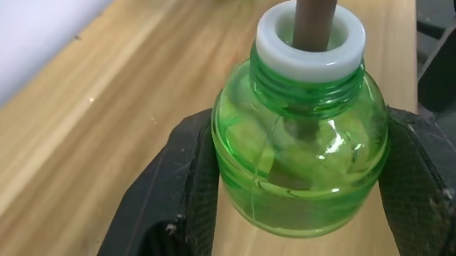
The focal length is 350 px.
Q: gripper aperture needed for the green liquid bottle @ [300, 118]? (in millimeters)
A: 39 mm
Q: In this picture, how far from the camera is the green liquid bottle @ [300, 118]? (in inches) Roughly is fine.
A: 3 in
